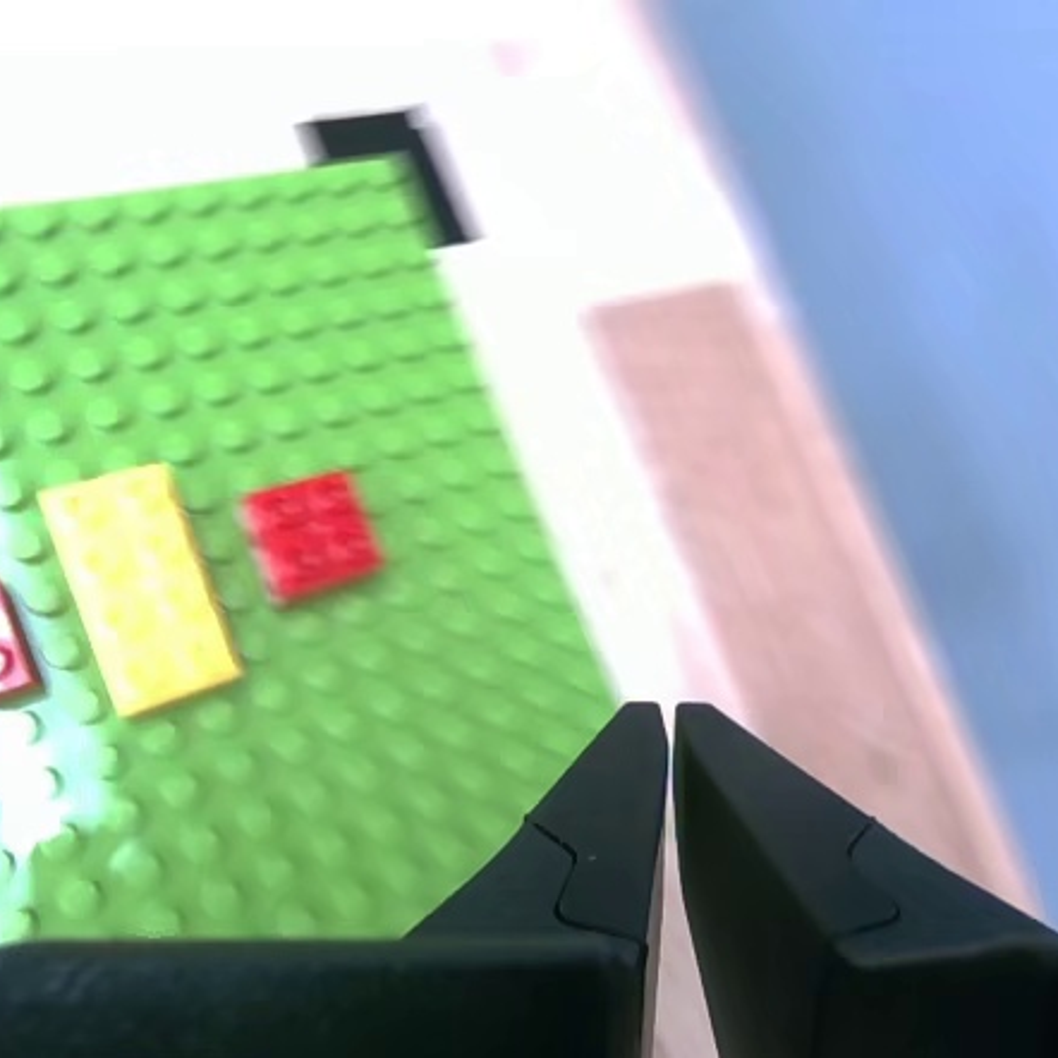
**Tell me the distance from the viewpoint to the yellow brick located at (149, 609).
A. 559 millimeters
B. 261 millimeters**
B. 261 millimeters

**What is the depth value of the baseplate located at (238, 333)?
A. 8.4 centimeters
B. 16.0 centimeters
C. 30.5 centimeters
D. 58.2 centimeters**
C. 30.5 centimeters

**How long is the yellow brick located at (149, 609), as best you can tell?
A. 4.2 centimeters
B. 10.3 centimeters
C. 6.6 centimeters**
C. 6.6 centimeters

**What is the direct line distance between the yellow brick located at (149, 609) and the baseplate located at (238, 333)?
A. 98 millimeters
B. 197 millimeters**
A. 98 millimeters

